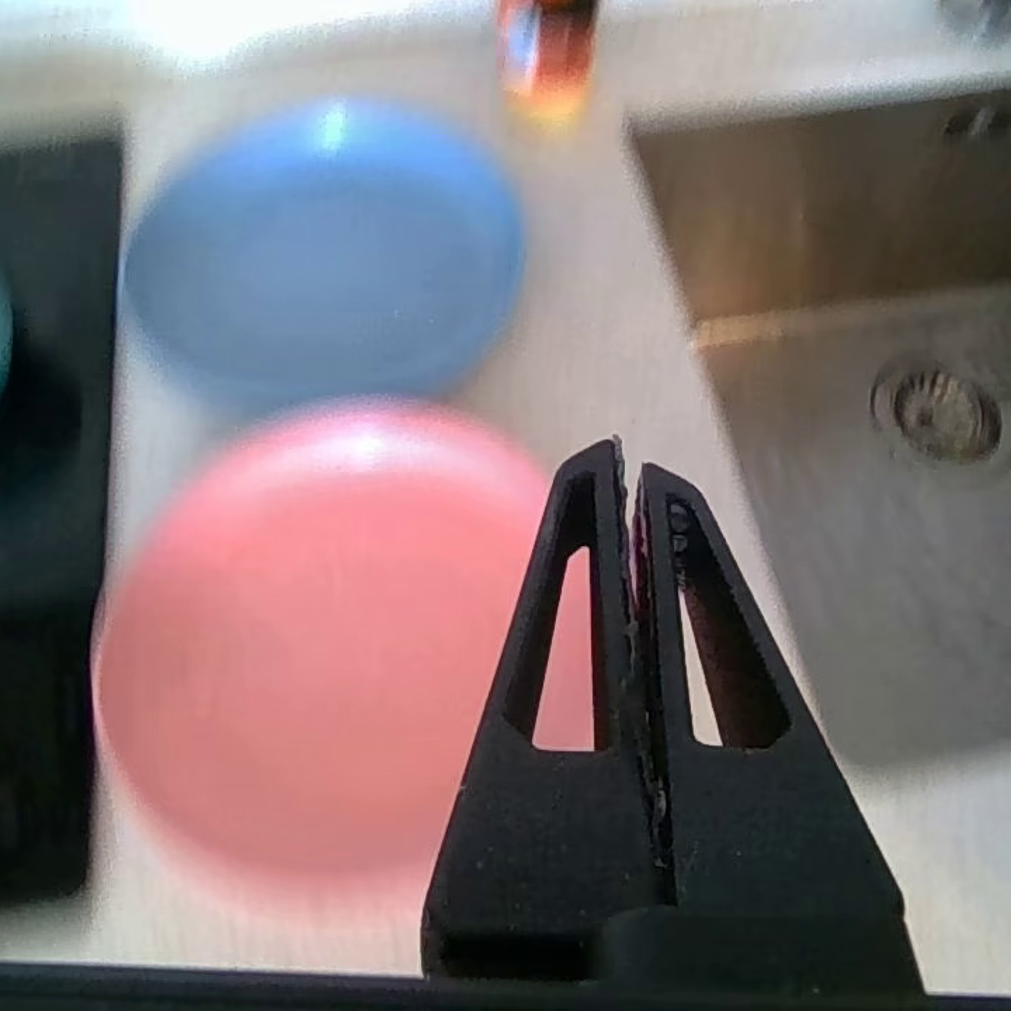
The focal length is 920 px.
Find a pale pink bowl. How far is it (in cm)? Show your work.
Pixel: (313, 598)
Endpoints: (226, 871), (374, 405)
Apparent size = √((374 − 226)² + (871 − 405)²) = 489 px
Physical size ≈ 20.1 cm
Depth = focal length × physical size / apparent size = 920 × 20.1 / 489 = 37.8 cm
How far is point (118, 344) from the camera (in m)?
0.457
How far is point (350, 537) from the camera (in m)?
0.406
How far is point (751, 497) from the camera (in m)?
0.671
